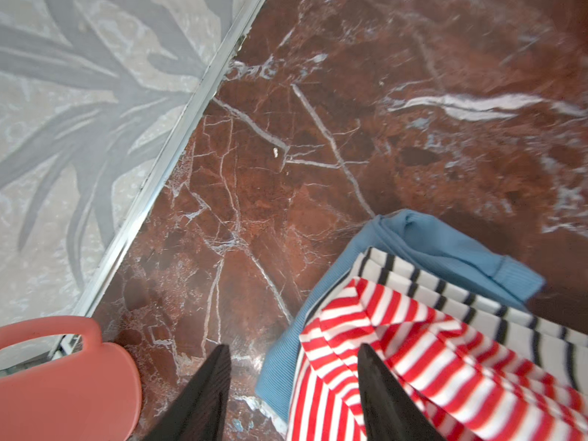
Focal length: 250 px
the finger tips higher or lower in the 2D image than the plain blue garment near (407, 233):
lower
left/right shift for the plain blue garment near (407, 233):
right: 3.3 inches
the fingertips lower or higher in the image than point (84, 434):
higher
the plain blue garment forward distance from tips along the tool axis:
3.7 inches
